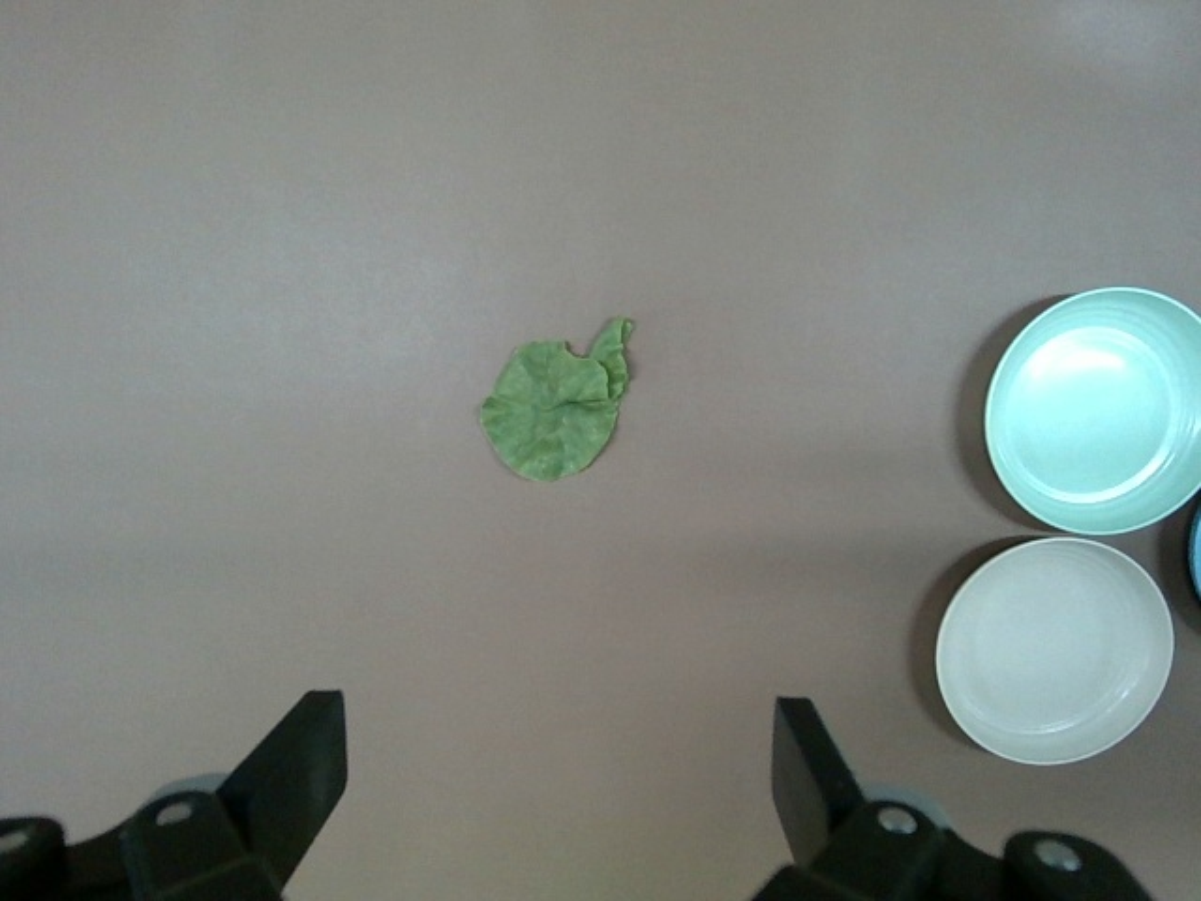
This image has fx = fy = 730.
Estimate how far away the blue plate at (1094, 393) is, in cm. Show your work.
Real size ≈ 19.6 cm
Opposite edges: (1093, 291), (1093, 534)
Apparent size = 534 - 291 = 243 px
Depth = focal length · real size / apparent size = 730 · 19.6 / 243 = 58.9 cm
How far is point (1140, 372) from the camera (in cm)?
58.9
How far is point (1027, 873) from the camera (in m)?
0.094
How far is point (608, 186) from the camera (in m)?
0.579
